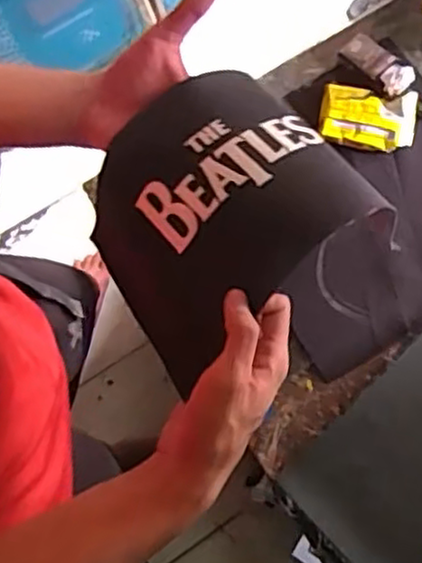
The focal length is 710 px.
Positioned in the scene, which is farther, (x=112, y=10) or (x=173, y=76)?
(x=112, y=10)

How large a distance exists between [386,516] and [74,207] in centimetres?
104.9

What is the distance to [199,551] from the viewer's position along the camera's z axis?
1557 mm

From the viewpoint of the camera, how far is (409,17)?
101.7cm

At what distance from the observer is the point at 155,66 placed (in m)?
0.53

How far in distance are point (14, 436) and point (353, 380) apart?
475 mm

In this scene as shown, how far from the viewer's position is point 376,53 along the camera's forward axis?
0.99 metres

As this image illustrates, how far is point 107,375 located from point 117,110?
108.4 cm

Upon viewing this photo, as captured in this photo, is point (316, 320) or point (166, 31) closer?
point (166, 31)

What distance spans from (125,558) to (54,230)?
49.70 inches

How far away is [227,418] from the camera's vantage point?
0.46 meters

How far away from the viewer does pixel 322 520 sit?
84.0 cm

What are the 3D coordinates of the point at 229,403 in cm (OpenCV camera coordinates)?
(1.3, 7.7, 46.0)

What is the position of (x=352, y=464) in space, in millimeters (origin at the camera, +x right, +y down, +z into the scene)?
(174, 222, 868)

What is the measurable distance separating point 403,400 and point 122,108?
1.796 ft

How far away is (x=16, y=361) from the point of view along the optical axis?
0.59 meters

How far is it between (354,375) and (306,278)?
137 mm

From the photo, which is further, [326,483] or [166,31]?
[326,483]

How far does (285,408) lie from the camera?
903 mm

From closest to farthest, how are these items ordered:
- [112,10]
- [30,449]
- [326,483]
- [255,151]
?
[255,151] → [30,449] → [326,483] → [112,10]

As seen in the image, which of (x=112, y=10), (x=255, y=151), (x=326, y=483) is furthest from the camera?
(x=112, y=10)

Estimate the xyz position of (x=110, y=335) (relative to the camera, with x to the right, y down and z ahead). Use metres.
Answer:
(-0.218, 0.116, 1.583)

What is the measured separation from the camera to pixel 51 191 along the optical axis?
1643mm
